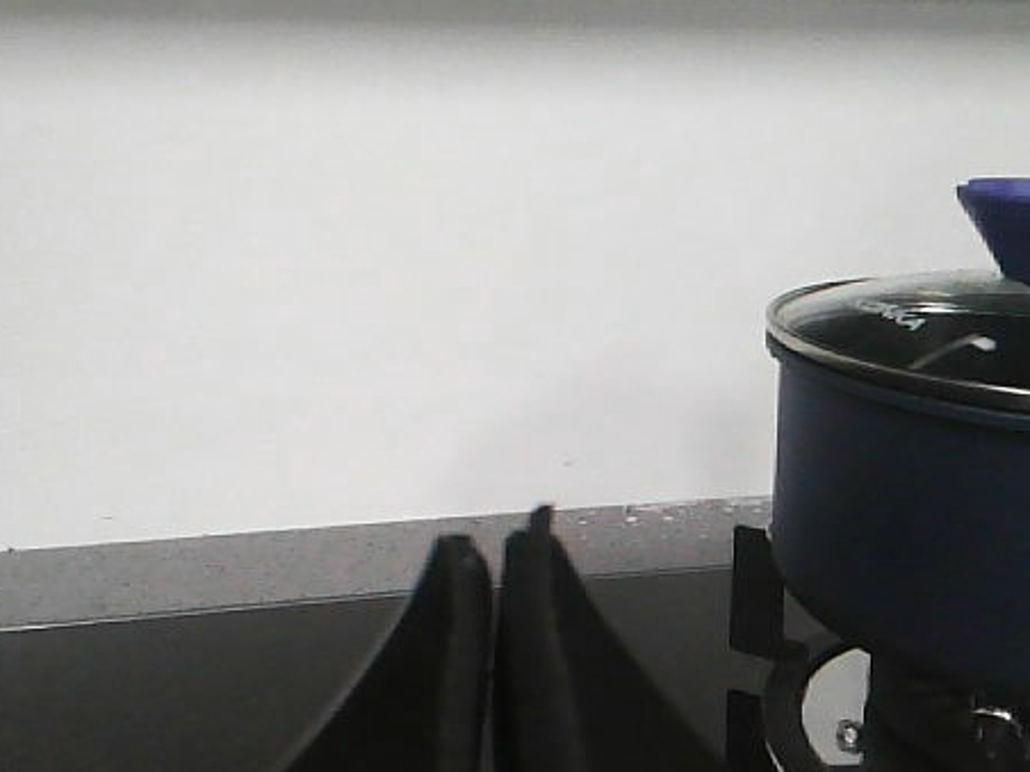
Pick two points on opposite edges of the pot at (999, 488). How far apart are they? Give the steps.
Physical size ≈ 14.4 cm
Edge pixels: (995, 181), (995, 700)
Apparent size = 700 − 181 = 519 px
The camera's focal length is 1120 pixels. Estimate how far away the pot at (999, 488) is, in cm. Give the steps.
Distance = focal length × physical size ÷ apparent size = 1120 × 14.4 ÷ 519 = 31.1 cm
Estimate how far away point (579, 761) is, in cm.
7.3
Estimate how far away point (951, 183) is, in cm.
61.5
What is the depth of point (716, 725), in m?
0.41
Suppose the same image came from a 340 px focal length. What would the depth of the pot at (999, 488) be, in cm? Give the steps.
Distance = focal length × physical size ÷ apparent size = 340 × 14.4 ÷ 519 = 9.4 cm
